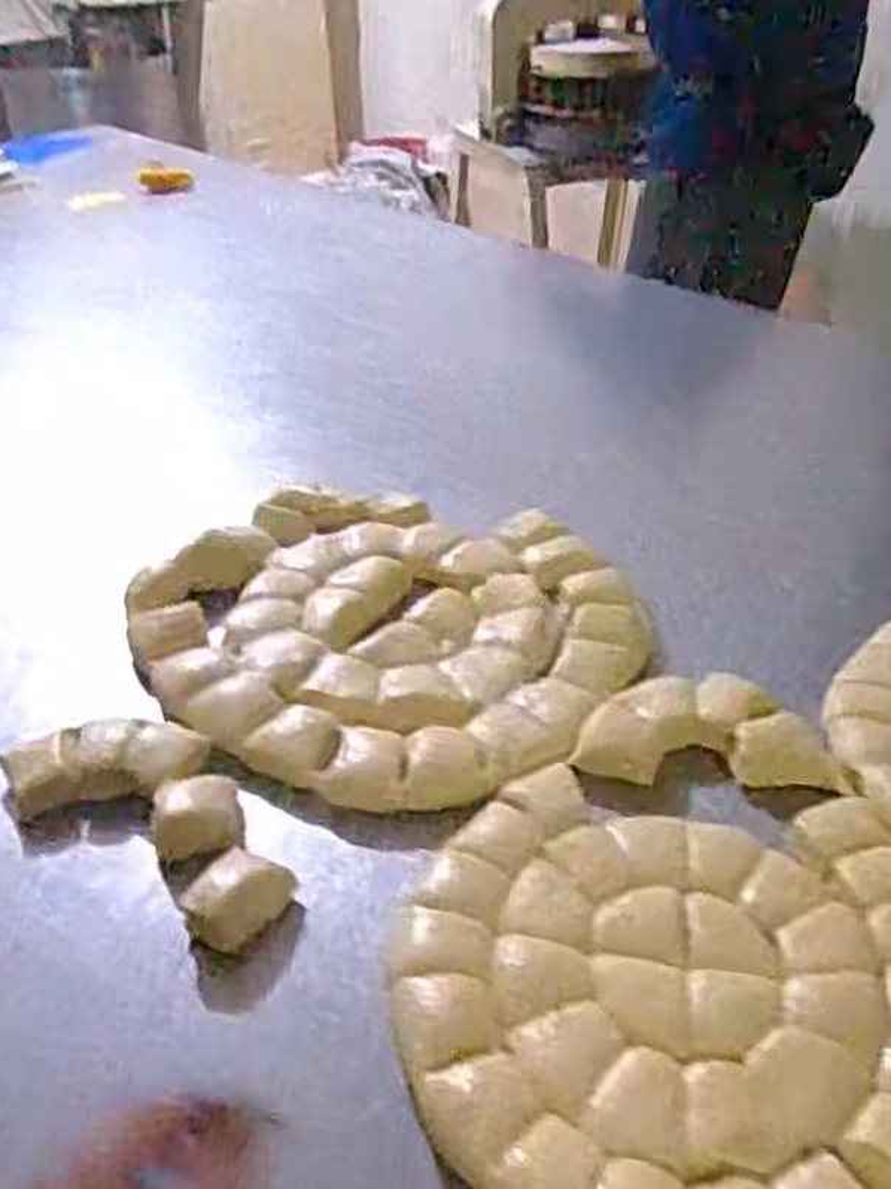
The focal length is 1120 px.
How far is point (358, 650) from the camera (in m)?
0.702
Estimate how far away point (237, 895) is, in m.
0.536
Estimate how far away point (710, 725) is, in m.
0.616
